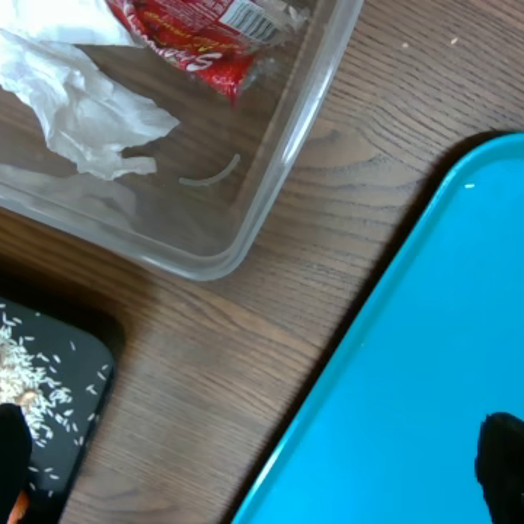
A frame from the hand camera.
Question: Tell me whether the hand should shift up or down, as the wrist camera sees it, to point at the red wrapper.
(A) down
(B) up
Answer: B

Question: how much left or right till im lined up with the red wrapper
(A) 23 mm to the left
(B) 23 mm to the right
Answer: A

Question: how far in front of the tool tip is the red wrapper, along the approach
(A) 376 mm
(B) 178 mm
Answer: B

